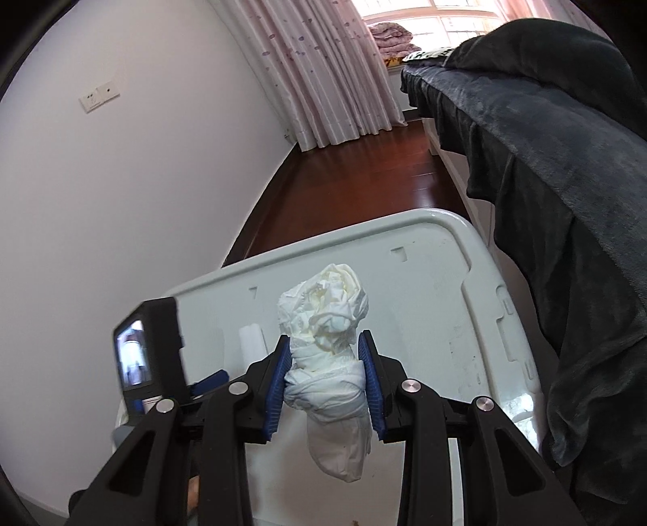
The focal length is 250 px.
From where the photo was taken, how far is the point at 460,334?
0.704ft

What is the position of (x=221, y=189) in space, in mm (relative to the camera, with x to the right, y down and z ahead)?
(-486, -423, 1034)

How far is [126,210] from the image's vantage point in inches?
23.30

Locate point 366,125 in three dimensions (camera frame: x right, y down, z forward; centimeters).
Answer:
(29.5, -112.0, 152.4)

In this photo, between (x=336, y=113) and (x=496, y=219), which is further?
(x=336, y=113)

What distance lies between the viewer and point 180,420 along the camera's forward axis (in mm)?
62

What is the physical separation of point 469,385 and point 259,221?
126.5 cm

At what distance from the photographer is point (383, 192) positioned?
1.079 m

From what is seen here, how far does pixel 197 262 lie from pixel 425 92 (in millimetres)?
979

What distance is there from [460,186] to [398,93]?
1.243 metres

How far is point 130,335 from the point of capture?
0.137m

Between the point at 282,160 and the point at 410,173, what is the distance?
926 millimetres

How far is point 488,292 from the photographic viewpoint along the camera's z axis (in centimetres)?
21.8

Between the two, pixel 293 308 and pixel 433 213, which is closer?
pixel 293 308

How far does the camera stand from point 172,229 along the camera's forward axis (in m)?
0.780

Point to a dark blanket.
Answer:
(566, 202)

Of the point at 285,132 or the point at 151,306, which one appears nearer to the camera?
the point at 151,306

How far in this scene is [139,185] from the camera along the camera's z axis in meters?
0.632
